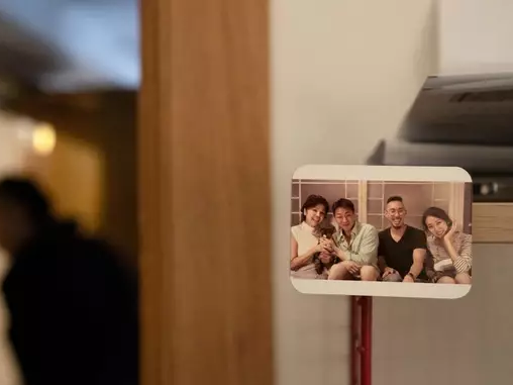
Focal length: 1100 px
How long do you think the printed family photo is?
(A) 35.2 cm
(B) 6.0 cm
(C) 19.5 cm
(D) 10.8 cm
D

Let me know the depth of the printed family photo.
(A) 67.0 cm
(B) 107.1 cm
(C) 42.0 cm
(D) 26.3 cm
A

